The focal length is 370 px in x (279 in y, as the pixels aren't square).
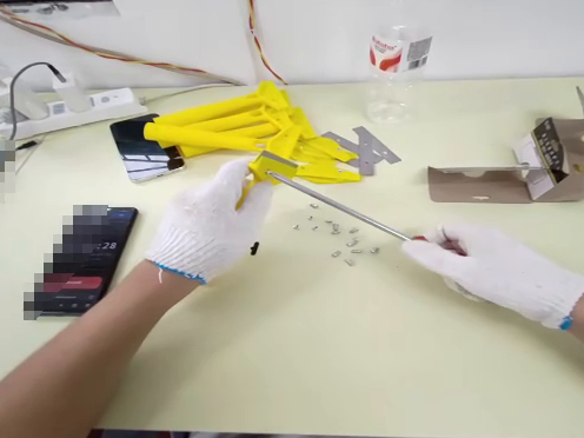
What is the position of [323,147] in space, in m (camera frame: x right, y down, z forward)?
(0.043, -0.128, 0.497)

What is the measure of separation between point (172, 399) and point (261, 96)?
485mm

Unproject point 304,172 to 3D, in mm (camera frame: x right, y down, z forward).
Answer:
(16, -79, 471)

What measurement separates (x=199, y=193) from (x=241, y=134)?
8.71 inches

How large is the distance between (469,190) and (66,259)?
1.509ft

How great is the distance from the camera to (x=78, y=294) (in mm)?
390

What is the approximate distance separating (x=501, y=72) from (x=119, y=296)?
0.694 meters

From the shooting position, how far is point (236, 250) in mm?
324

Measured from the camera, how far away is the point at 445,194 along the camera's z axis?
436 mm

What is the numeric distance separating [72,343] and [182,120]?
36.3 cm

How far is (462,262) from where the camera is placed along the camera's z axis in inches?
11.58

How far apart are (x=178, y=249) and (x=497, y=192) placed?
1.196 feet

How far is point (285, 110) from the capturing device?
51.9 centimetres

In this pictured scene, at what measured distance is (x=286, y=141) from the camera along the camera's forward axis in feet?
1.617

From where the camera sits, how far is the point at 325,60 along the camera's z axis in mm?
587

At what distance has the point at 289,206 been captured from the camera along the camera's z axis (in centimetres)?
44.4

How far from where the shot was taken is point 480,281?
281 millimetres

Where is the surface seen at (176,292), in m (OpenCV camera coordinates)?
(-0.091, 0.076, 0.302)
